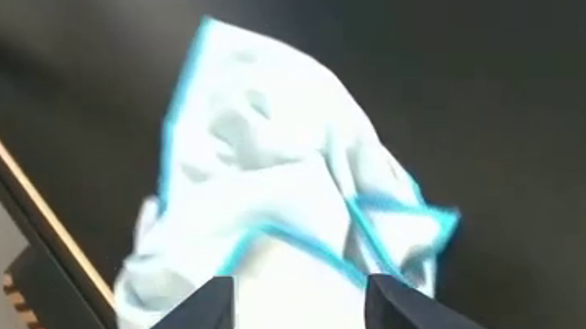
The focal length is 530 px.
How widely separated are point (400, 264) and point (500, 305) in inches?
2.28

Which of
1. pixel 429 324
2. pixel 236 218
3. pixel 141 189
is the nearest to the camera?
pixel 429 324

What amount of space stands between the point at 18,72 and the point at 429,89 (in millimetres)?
274

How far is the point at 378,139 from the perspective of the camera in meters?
0.286

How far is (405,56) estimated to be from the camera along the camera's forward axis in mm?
292

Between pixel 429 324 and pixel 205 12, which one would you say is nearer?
pixel 429 324

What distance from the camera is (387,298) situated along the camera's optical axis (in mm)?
94

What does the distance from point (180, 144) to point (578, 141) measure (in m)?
0.191

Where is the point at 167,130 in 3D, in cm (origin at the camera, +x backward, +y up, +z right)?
(-32.4, 2.0, -7.6)

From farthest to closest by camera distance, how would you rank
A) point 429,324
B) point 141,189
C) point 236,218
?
point 141,189 > point 236,218 > point 429,324

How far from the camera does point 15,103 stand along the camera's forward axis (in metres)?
0.363

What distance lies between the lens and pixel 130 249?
31.7cm

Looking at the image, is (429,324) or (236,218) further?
(236,218)

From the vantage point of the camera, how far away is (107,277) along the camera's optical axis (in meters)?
0.318

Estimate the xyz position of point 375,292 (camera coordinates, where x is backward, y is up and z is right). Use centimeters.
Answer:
(-10.1, -2.4, 1.6)

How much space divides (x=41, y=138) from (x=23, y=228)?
2.42 inches

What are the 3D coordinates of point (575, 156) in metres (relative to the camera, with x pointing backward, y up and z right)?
(-0.260, 0.003, 0.133)

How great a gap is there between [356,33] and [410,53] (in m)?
0.032

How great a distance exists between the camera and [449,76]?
11.17 inches

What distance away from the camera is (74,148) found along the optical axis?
34.2 cm

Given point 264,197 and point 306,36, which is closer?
point 264,197

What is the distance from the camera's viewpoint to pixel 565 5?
0.898ft

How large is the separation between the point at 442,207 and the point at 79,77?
0.797 ft
